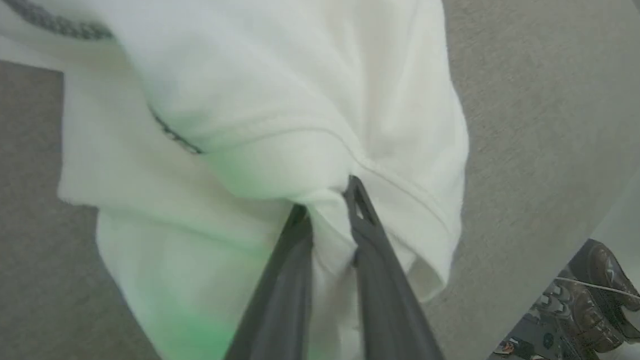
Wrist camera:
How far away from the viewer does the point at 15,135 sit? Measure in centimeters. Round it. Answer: 11 cm
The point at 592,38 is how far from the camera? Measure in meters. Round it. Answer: 0.23 m
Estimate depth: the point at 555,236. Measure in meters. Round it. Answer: 0.20 m
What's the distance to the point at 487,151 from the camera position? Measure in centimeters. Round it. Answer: 18 cm
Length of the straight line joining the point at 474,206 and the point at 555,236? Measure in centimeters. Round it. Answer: 8 cm
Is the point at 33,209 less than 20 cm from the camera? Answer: yes
